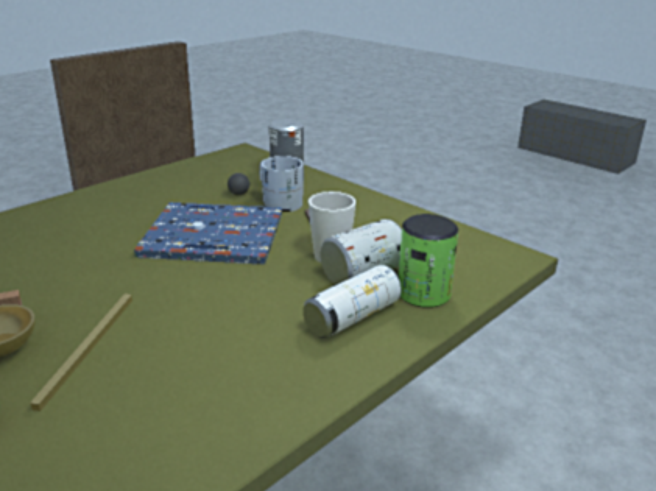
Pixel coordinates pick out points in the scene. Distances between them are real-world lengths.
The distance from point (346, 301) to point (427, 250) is 0.13 metres.
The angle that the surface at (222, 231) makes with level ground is 0°.
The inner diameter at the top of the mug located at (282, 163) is 0.07 metres.
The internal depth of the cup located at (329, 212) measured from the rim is 0.09 metres.
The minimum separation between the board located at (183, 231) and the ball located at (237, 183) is 0.06 metres.
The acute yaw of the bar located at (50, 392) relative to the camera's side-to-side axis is 80°.
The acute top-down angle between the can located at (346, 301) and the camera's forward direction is 47°.
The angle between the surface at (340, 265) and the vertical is 1°.
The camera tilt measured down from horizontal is 28°.
